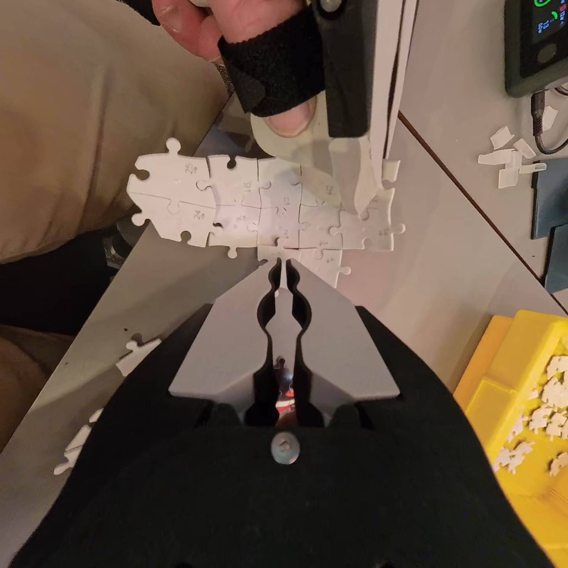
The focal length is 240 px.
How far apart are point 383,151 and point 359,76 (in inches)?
2.11

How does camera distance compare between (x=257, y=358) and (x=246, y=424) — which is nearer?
(x=257, y=358)

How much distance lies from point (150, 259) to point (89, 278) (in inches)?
8.58

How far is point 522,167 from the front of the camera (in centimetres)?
21.8

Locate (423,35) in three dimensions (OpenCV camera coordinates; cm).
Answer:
(10.0, -17.7, 17.0)

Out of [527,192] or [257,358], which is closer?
[257,358]

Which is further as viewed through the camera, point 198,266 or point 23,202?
point 23,202

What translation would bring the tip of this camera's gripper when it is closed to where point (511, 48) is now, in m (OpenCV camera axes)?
(0.176, -0.168, 0.033)

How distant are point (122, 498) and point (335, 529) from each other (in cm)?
3.7

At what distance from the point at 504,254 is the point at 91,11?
38.0 cm

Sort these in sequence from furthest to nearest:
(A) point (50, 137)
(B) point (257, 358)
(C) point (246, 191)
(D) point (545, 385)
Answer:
1. (D) point (545, 385)
2. (A) point (50, 137)
3. (C) point (246, 191)
4. (B) point (257, 358)

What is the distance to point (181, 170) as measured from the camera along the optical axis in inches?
4.60

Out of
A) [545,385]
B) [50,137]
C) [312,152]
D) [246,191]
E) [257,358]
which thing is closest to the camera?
[257,358]

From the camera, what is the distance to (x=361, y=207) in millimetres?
128

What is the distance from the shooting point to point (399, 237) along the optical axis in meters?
0.186

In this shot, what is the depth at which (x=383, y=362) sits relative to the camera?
0.239 ft

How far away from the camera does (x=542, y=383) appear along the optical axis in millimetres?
267

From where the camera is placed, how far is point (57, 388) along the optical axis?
140 millimetres

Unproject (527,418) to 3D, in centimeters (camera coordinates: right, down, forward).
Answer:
(27.3, 15.1, 26.7)

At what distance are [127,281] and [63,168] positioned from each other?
11.7 cm

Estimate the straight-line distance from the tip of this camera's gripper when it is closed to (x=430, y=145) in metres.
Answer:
0.155

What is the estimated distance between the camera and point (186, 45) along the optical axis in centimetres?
10.7

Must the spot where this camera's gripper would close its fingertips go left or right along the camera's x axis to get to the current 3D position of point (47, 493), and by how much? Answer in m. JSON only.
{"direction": "left", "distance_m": 0.149}

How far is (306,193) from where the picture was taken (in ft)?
0.471

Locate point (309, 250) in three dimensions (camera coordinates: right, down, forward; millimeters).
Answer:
(17, -22, 155)

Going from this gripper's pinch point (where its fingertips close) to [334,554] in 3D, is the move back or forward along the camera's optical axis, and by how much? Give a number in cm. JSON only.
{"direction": "back", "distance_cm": 11.5}

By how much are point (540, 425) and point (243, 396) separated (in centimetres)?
39.5
